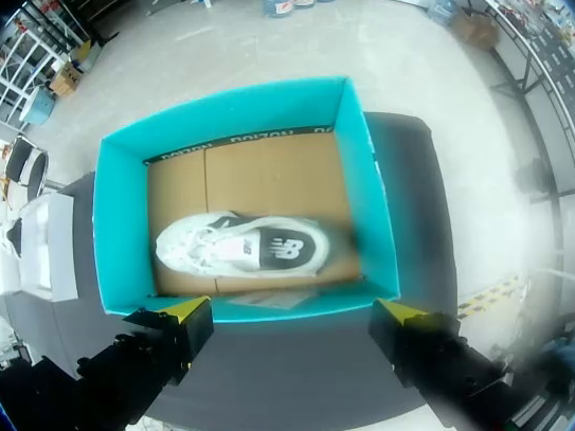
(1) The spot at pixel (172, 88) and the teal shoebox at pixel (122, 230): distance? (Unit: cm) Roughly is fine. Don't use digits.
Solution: thirty-seven centimetres
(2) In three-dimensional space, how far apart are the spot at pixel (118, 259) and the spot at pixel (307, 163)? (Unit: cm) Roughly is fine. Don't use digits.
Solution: thirty-seven centimetres
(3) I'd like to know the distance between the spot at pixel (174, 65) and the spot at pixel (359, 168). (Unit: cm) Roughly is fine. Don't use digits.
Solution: fifty-seven centimetres
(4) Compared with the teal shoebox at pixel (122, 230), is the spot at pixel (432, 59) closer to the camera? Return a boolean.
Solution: false
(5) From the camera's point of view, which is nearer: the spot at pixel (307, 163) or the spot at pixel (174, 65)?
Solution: the spot at pixel (307, 163)
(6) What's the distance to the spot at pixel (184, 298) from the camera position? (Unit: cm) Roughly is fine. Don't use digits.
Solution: thirty-six centimetres
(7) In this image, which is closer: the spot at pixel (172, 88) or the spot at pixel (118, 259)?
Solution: the spot at pixel (118, 259)
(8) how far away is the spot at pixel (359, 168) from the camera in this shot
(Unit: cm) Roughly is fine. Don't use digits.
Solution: twenty-nine centimetres
